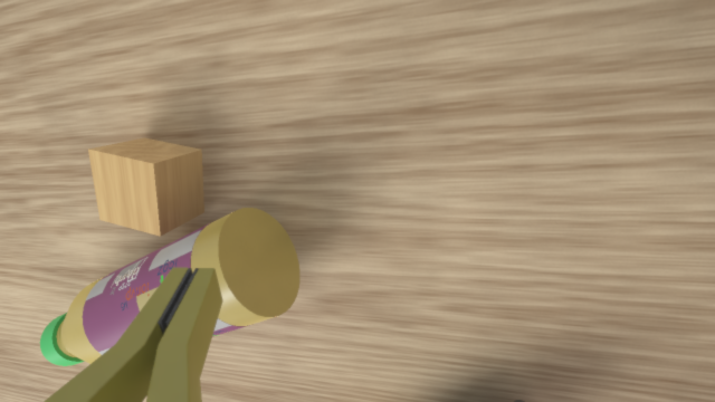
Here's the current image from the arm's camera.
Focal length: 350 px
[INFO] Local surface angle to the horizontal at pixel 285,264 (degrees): 90
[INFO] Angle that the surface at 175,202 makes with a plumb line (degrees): 0
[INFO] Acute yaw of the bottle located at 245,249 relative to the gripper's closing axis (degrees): 30
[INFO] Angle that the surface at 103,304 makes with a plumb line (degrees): 53
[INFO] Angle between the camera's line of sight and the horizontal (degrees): 65
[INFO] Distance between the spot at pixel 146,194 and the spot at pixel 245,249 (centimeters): 5
